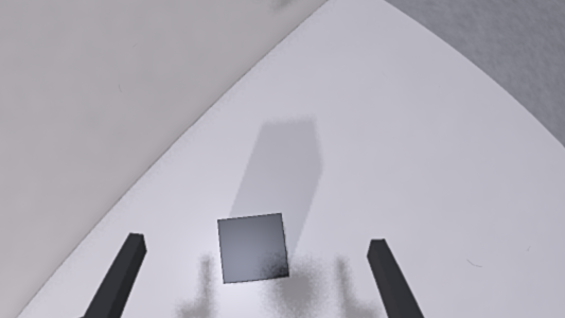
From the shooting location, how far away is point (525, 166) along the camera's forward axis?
0.29 metres

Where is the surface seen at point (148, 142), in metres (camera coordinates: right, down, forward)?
(-0.102, -0.012, 0.246)

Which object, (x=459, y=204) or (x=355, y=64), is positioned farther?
(x=355, y=64)

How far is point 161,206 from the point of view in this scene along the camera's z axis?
10.17 inches

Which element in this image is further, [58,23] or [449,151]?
[449,151]

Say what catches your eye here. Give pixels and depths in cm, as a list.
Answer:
- cube (252, 248): 21.1 cm

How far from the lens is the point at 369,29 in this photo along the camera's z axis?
0.33 m

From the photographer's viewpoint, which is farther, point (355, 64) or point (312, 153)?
point (355, 64)

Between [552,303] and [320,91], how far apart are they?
31.6 centimetres

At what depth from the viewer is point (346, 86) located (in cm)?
30.3

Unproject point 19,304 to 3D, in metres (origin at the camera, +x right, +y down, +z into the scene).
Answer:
(-0.224, 0.129, 0.212)

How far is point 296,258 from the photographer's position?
25.1 cm

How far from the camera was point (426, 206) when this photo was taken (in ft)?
0.88

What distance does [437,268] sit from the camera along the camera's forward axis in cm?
25.2

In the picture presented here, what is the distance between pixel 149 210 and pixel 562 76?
7.221ft

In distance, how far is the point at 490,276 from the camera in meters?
0.25

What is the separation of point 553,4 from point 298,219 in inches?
105.42

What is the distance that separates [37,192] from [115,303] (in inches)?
4.95
